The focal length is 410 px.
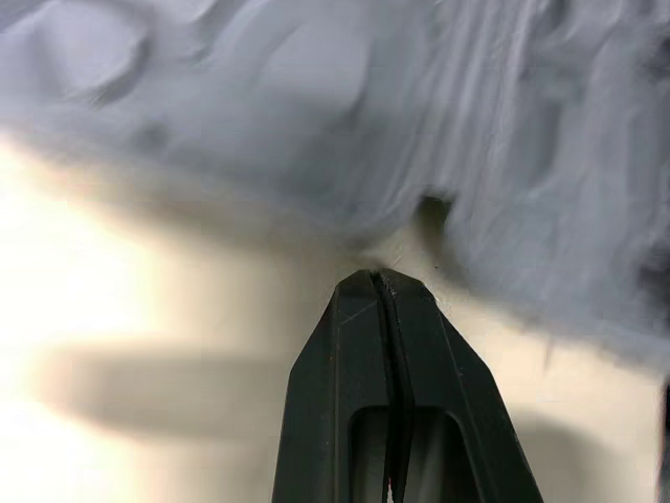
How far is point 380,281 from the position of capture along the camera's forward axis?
0.09 meters

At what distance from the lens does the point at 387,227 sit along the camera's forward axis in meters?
0.10

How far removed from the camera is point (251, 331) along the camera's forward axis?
0.09 metres

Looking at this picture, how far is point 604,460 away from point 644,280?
4.7 cm

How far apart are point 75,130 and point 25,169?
0.02m

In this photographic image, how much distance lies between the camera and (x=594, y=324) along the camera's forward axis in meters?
0.10

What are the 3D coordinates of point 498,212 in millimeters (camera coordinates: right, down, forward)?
(41, -10, 103)

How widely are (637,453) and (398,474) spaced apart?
0.247 feet

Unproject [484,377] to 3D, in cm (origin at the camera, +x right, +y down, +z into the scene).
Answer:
(2.3, 2.0, 6.4)

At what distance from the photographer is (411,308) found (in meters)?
0.07

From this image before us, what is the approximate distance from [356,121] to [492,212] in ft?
0.14

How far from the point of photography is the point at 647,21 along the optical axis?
0.448 ft

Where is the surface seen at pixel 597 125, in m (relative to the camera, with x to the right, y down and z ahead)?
(0.079, -0.038, 0.122)

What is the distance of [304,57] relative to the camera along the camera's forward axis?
11.2cm

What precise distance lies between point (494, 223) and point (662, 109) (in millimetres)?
76

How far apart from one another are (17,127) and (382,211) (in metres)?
0.09

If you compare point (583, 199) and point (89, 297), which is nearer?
point (89, 297)

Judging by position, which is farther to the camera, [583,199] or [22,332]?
[583,199]

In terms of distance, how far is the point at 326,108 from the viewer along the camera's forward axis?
0.355 ft

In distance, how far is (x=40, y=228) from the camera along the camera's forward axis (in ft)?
0.31

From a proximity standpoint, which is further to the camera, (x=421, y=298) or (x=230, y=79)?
(x=230, y=79)
